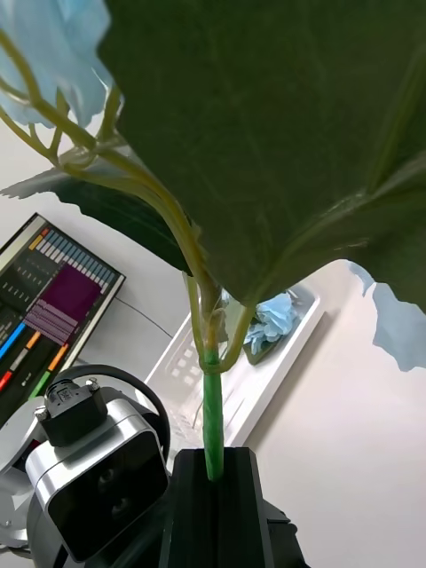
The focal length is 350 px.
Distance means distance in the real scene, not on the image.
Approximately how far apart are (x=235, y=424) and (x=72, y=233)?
5.765ft

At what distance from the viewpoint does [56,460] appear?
4.76 inches

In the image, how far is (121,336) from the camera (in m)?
2.181

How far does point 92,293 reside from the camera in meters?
2.033

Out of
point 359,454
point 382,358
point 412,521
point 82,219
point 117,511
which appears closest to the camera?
point 117,511

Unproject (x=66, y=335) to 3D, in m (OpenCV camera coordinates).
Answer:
(-0.770, 0.269, 1.879)

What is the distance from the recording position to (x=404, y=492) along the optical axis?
0.355 m

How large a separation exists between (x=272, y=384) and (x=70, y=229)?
1805 millimetres

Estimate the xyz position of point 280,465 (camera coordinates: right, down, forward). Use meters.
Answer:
(0.103, 0.257, 0.493)

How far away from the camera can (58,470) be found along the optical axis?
0.384ft

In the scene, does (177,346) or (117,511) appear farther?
(177,346)

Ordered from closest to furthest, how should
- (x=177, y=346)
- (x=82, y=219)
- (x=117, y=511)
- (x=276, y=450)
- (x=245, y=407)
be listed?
(x=117, y=511) < (x=276, y=450) < (x=245, y=407) < (x=177, y=346) < (x=82, y=219)

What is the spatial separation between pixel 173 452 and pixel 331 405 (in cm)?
24.7

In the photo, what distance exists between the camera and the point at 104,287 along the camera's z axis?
2077mm

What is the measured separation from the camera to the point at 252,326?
644 mm

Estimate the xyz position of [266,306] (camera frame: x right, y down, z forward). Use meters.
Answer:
(0.097, 0.036, 0.585)

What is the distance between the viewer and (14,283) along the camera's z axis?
180.5 centimetres

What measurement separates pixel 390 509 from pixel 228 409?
0.326m

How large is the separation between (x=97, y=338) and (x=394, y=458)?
6.403 ft

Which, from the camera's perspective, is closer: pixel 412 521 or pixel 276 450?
pixel 412 521

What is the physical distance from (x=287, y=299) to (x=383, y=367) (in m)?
0.183

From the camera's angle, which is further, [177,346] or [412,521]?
[177,346]

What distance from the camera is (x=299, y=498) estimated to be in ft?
1.446
